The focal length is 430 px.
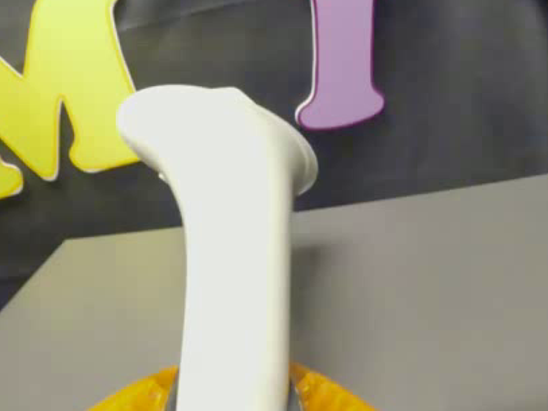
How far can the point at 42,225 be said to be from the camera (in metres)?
0.609

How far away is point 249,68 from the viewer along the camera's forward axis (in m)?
0.547

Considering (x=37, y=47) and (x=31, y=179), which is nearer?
(x=37, y=47)

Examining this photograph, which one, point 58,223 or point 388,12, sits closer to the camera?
point 388,12

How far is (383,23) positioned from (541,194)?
36.0cm

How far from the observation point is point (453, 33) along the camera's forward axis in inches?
20.50

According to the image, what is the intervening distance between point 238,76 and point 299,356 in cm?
45.0

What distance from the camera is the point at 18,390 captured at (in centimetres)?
19.4

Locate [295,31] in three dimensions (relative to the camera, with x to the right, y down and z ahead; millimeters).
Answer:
(32, -261, 528)

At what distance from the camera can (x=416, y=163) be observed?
619 mm

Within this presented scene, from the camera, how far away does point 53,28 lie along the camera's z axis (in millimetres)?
494

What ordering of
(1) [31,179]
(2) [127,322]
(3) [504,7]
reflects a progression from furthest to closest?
(1) [31,179] > (3) [504,7] > (2) [127,322]

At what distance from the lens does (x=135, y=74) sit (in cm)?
53.5

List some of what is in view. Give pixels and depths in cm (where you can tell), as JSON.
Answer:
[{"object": "white plastic garment steamer", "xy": [230, 298]}, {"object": "grey tabletop", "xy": [520, 325], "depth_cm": 18.3}]

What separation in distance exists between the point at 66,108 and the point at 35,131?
2.49 inches

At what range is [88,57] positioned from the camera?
0.517m

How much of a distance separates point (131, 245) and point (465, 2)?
0.551 metres

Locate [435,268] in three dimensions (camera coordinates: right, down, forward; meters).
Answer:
(0.099, 0.044, 0.251)
